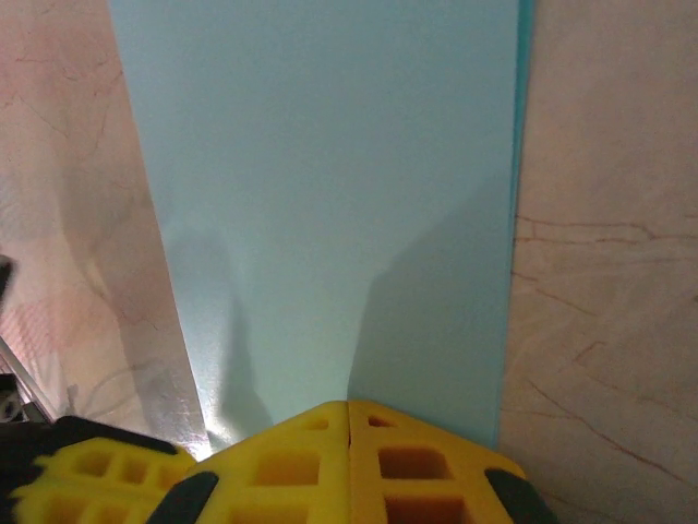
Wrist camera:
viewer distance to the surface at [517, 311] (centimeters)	6.2
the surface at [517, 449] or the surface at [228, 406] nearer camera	surface at [517, 449]
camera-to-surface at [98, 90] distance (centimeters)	13.5
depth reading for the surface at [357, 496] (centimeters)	5.7
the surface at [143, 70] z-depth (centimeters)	11.3
